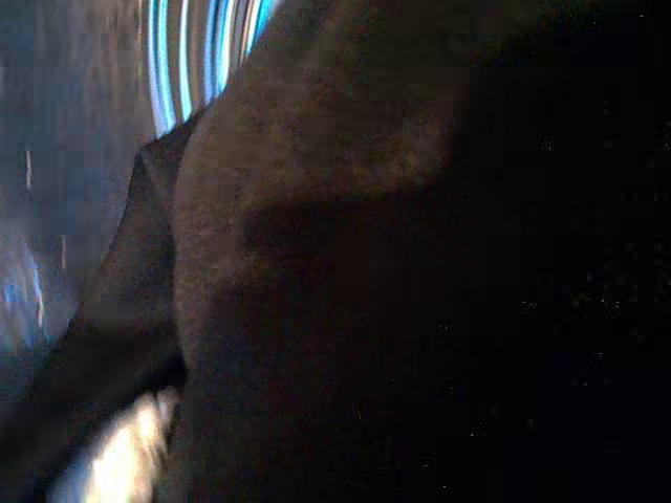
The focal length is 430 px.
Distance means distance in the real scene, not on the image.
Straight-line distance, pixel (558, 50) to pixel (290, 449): 7.4cm.
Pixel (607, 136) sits 6.3cm from the camera.
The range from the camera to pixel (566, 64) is 6.5cm.
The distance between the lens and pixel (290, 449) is 6.5cm.
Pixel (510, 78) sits 6.8cm from the camera.
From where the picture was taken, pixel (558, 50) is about 6.6cm away.
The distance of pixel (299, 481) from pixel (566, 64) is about 7.5cm.
